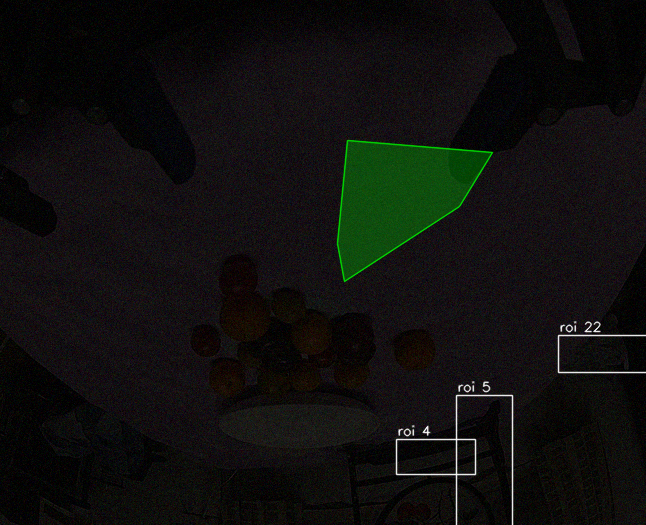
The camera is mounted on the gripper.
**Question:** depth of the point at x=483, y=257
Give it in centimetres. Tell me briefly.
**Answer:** Roughly 25.1cm.

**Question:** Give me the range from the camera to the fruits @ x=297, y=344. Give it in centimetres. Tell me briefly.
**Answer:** Around 27.5cm.

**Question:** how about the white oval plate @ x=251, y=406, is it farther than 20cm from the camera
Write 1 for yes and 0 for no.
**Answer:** 1

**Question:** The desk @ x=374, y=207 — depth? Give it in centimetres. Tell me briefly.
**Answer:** It's 21.1cm away.

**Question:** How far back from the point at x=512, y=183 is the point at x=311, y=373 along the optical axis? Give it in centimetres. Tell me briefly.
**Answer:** I'd say 14.1cm.

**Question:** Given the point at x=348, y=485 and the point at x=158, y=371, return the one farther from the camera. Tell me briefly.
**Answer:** The point at x=348, y=485.

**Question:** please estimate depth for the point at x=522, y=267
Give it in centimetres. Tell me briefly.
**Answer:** Approximately 26.4cm.

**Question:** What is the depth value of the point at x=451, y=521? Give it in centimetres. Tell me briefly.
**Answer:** The point at x=451, y=521 sits about 46.3cm away.

